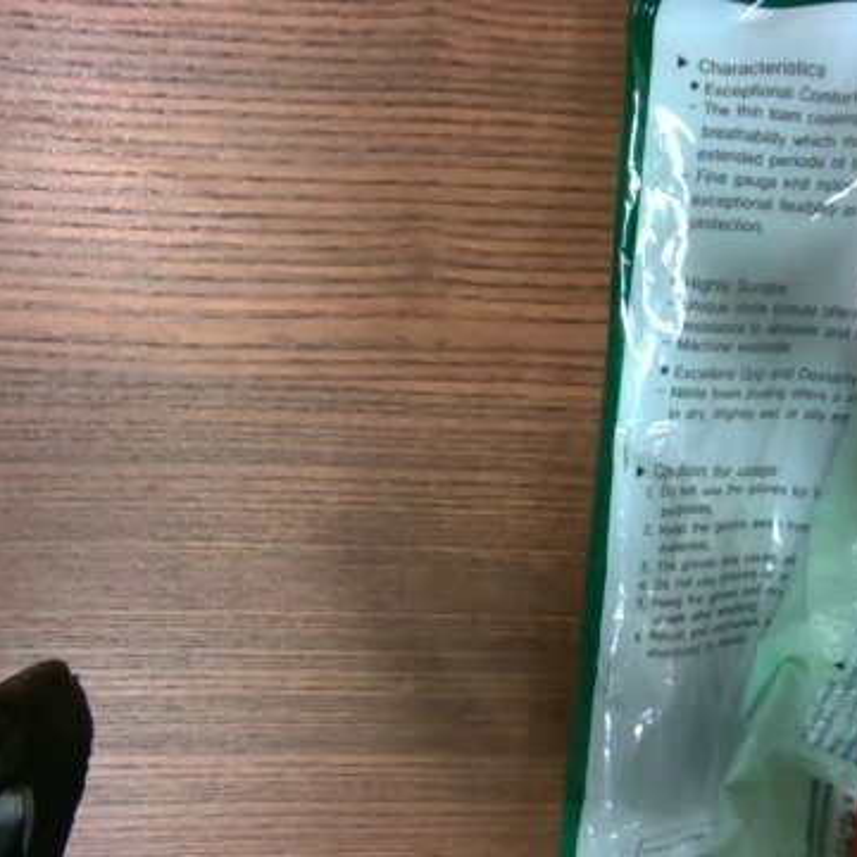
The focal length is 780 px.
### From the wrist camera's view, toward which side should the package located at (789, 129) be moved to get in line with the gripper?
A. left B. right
A

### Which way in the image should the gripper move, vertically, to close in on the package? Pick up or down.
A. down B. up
B

